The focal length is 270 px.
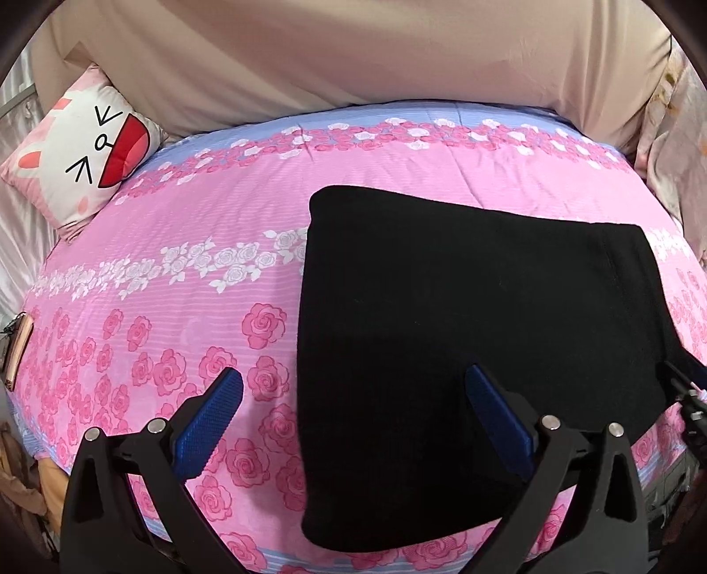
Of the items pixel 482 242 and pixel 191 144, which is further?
pixel 191 144

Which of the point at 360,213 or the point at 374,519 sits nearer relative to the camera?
the point at 374,519

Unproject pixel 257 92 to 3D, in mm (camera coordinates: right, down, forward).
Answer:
(-185, -383, 406)

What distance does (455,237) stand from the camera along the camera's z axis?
16.3cm

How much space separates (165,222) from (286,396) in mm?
298

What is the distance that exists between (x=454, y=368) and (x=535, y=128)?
0.556 metres

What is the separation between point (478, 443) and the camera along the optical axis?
9.9cm

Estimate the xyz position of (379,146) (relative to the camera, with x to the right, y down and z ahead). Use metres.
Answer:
(0.039, -0.206, 0.355)

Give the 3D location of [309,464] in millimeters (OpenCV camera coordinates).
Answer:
(-19, 78, 102)

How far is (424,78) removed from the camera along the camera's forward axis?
1.197 ft

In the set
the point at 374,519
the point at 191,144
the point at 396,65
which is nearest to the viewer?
the point at 374,519

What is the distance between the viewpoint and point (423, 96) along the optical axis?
1.377 ft

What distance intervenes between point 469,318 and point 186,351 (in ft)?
0.661

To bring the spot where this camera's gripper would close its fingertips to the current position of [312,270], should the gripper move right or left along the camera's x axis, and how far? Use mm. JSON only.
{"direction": "left", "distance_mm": 23}

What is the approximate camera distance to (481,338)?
0.420ft

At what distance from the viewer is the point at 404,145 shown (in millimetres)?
354

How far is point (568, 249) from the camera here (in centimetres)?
15.4

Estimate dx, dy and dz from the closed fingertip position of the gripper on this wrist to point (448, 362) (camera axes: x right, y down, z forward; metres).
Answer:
(0.046, 0.001, -0.009)

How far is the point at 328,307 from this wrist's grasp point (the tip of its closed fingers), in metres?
0.030

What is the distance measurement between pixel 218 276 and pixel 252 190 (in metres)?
0.138

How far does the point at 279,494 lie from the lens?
0.390ft

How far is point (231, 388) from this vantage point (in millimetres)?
104

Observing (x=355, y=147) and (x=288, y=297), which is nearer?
(x=288, y=297)

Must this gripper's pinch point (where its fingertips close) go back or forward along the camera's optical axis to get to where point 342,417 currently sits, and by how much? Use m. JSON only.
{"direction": "back", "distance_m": 0.018}

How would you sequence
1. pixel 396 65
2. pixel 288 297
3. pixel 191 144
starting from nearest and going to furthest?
pixel 288 297
pixel 396 65
pixel 191 144

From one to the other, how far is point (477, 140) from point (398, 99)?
0.192 m

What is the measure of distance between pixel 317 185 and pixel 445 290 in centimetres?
21.7
